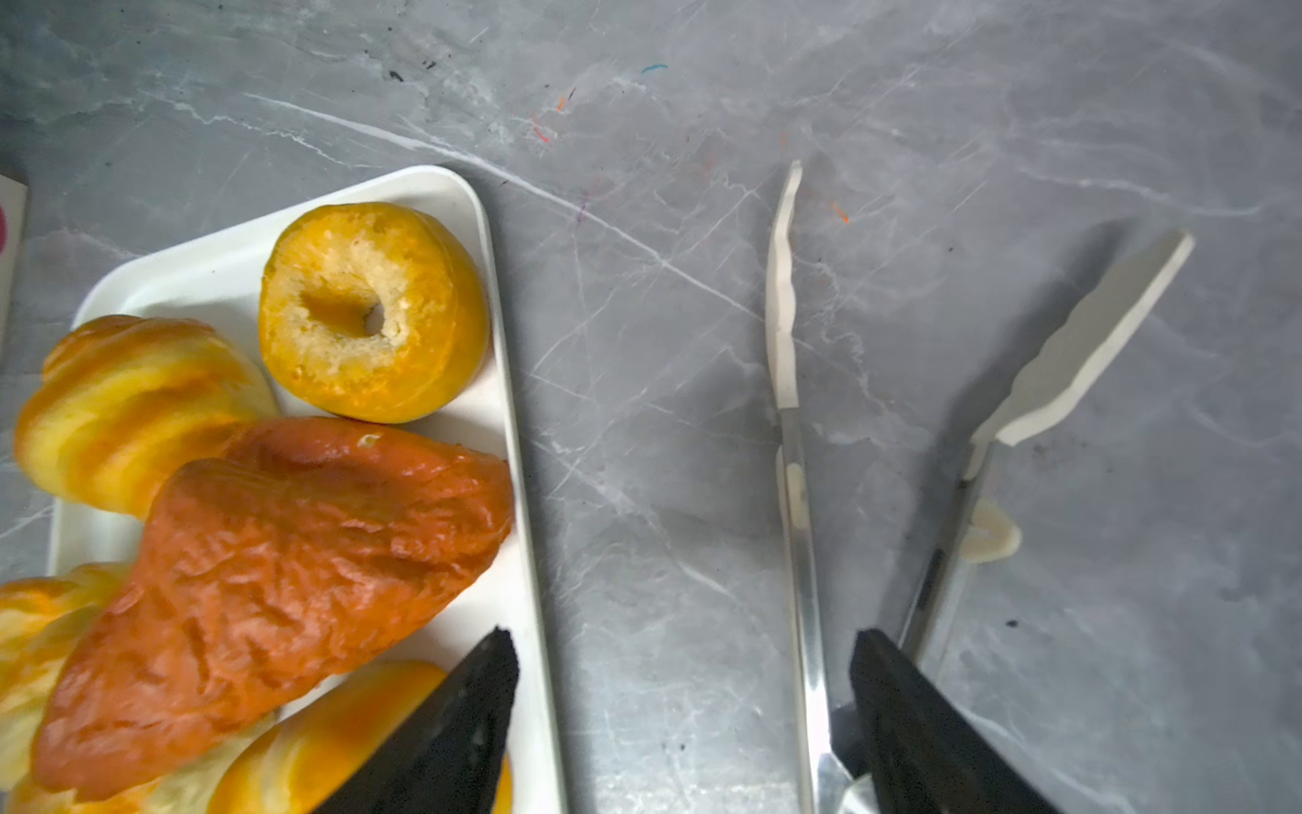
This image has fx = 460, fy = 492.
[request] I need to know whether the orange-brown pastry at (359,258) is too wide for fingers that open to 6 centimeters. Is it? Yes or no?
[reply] yes
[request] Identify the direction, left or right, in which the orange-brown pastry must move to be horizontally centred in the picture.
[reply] right
